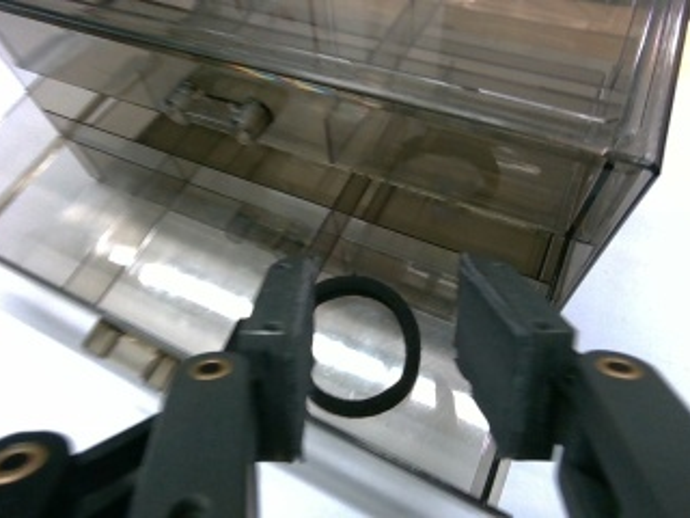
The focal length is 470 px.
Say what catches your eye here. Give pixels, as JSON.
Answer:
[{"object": "black elastic ring", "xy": [408, 346]}]

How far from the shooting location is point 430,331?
0.631 feet

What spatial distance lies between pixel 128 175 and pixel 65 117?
4.8 cm

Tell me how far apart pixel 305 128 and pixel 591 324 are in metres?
0.137

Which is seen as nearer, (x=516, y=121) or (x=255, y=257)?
(x=516, y=121)

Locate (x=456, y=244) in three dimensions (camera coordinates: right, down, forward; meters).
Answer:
(0.050, -0.006, 0.212)

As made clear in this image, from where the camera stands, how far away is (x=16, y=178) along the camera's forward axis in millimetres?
205

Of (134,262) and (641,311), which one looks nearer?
(641,311)

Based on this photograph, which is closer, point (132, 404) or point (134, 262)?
point (132, 404)

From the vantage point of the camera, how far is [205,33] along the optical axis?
0.142 metres

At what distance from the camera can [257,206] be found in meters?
0.232

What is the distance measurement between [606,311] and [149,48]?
0.193 metres

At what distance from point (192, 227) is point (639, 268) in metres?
0.205

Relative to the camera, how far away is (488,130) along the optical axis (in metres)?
0.112

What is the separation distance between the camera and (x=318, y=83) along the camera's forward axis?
0.124m

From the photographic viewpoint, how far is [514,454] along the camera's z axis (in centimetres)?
7.6

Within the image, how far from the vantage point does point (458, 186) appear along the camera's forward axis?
0.131m

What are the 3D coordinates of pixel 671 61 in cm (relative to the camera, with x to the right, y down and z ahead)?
(8.4, -5.1, 12.0)
